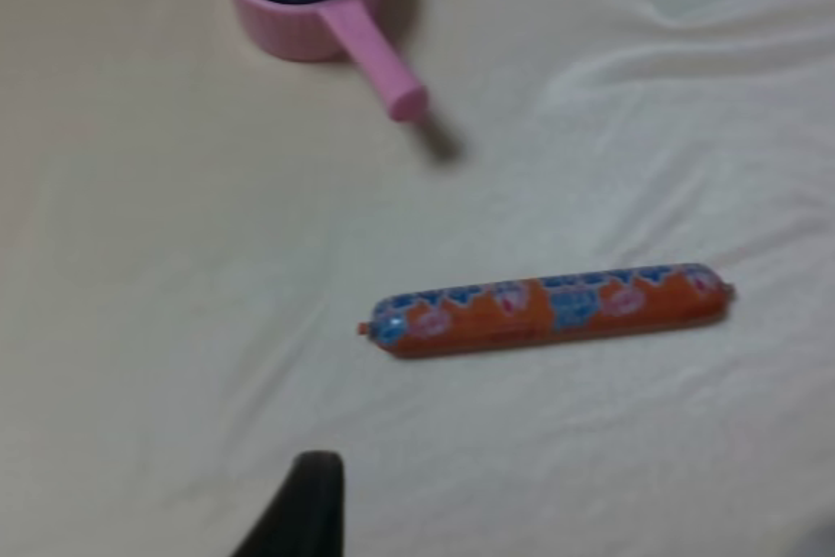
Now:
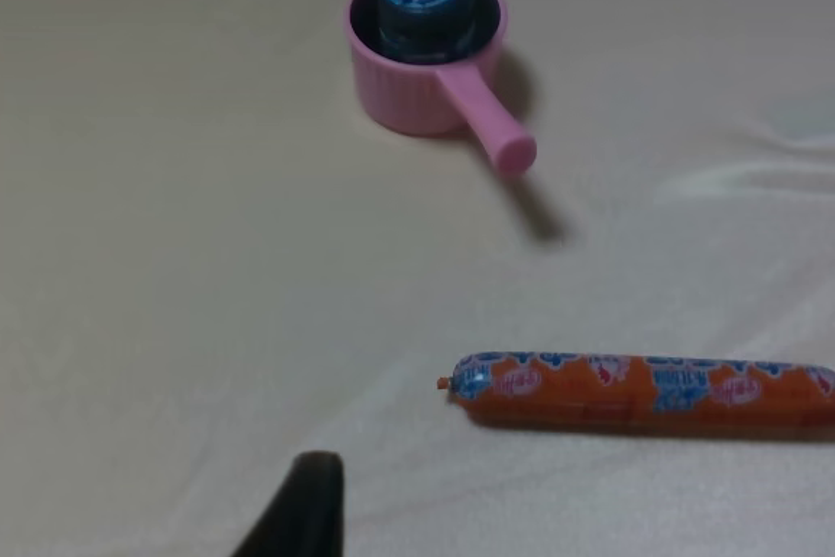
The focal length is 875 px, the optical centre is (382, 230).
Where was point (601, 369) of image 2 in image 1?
[504, 301]
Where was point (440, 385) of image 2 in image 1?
[360, 331]
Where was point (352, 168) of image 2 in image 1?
[247, 105]
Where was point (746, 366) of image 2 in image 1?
[631, 277]
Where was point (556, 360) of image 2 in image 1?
[463, 298]
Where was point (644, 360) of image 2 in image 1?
[541, 285]
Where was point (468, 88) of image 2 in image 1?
[353, 27]
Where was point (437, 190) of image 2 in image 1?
[336, 119]
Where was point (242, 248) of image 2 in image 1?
[153, 209]
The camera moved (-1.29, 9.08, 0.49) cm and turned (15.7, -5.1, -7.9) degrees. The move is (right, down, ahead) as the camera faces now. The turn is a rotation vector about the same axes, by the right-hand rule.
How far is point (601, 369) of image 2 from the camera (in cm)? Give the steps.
In image 1: (504, 301)
Lens distortion: small
Without the rotation = (504, 301) rotated by (-15.7, 5.1, 7.9) degrees = (566, 581)
Disparity in y = 581 - 369 = 212 px
Pixels from centre = 581 - 230 = 351 px
Depth = (focal length × move down - pixels from centre × move ahead) / disparity = (875 × 9.08 - 351 × 0.49) / 212 = (7945 - 171.99) / 212 = 7773.01 / 212 = 36.7 cm
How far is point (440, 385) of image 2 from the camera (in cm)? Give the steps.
In image 1: (360, 331)
Lens distortion: small
Without the rotation = (360, 331) rotated by (-15.7, 5.1, 7.9) degrees = (407, 589)
Disparity in y = 589 - 385 = 204 px
Pixels from centre = 589 - 230 = 359 px
Depth = (focal length × move down - pixels from centre × move ahead) / disparity = (875 × 9.08 - 359 × 0.49) / 204 = (7945 - 175.91) / 204 = 7769.09 / 204 = 38.1 cm
